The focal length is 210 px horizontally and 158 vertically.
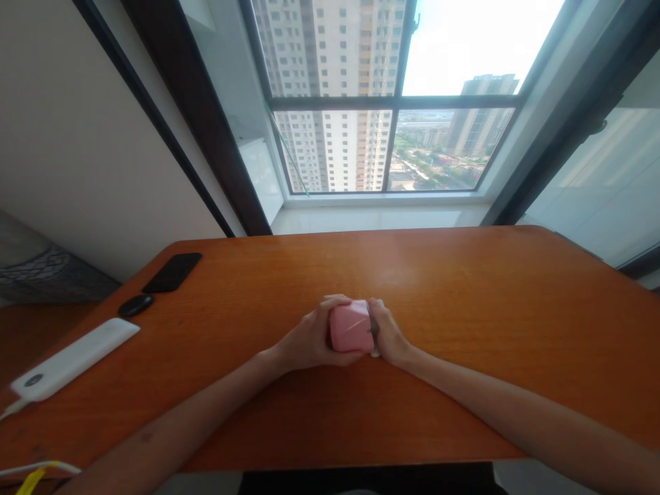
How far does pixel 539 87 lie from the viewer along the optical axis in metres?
1.29

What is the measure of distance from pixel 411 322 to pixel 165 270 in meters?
0.65

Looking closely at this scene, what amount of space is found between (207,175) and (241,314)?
48.2cm

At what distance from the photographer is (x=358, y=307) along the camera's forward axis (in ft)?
1.08

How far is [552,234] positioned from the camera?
58.6 centimetres

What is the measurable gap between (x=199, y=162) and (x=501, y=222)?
1.02 metres

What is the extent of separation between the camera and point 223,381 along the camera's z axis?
323mm

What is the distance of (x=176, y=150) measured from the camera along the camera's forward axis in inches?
19.91

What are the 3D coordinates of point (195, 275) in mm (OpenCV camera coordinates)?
(-355, 97, 598)

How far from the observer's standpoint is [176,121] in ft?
1.60

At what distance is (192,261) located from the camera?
647mm

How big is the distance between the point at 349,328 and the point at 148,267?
62.7cm

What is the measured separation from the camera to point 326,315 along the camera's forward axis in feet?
1.08

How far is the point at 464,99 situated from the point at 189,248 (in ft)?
8.44

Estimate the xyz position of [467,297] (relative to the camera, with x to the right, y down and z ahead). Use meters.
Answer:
(0.289, 0.137, 0.424)

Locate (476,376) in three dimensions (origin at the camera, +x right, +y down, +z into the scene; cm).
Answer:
(19.5, 22.6, 27.0)

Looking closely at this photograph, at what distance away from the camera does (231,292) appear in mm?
523
